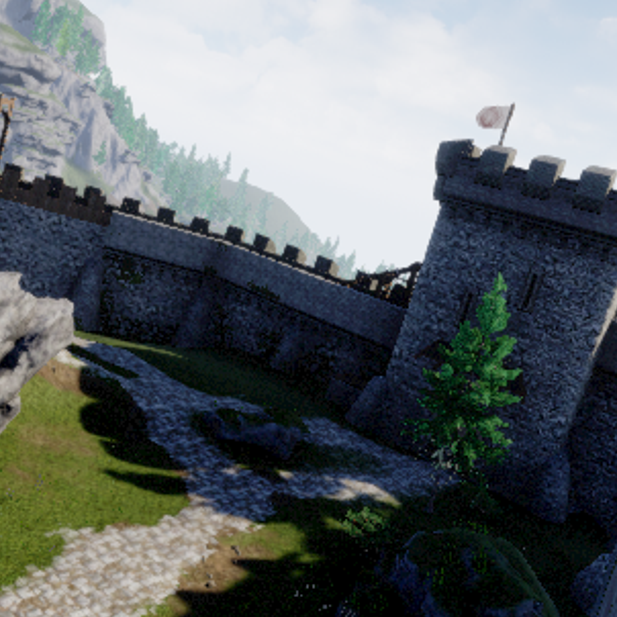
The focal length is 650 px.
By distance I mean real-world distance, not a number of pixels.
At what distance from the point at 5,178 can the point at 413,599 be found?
128ft

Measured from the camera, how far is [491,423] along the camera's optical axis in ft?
86.3

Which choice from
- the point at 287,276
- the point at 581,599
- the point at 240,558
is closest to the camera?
the point at 240,558

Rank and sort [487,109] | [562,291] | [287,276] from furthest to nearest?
[287,276], [487,109], [562,291]

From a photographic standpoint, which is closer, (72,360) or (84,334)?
(72,360)

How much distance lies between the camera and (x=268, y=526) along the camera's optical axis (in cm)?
2410

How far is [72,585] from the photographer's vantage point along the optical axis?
1761 centimetres

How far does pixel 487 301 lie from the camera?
90.6ft

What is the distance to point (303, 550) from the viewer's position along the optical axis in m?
23.3

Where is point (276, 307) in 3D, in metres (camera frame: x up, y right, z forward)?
(0.12, -2.32, 46.17)

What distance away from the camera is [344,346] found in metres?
44.0

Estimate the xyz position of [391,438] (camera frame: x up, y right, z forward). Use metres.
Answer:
(-7.34, 4.63, 37.90)

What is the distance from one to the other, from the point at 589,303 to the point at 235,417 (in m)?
18.3

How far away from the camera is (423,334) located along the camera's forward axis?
37.4m

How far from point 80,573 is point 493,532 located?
1878 centimetres

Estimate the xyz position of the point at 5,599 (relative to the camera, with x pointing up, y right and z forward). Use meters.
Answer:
(-7.22, -7.58, 16.28)

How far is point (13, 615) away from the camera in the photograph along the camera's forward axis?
52.2 feet

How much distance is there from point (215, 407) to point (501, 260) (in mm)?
16936

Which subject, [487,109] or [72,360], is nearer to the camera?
[72,360]

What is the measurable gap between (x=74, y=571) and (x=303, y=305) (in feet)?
93.4

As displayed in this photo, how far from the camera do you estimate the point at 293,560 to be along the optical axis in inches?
890

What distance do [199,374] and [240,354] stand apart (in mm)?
8643

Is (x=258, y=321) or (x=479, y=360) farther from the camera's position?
(x=258, y=321)
